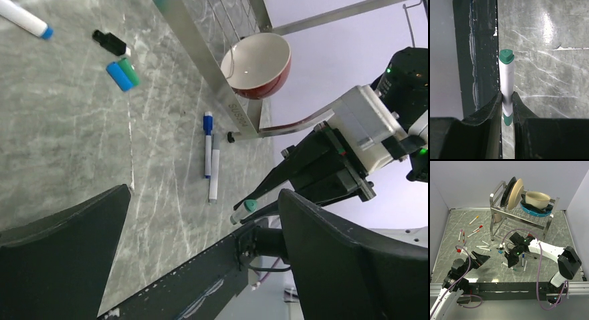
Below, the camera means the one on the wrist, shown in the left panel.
To grasp the green cap @ (132, 70), the jaws have to slide left.
The gap from the gripper tips to the red bowl @ (257, 65) is around 365 mm.
The straight-line distance between the gripper tips and the green-tipped pen @ (249, 206) is 96 mm.
The lateral correction needed for the black cap @ (108, 43) is to the left.
In the photo, the blue cap @ (119, 74) is found to the left of the gripper.
In the pointing direction, the distance still to close between the jaws and the blue cap @ (119, 74) is 161 mm.
For the fingertips to be even with the green cap @ (132, 70), the arm must advance 176 mm.
Along the gripper's pointing direction, the black cap @ (108, 43) lies ahead of the fingertips by 175 mm.
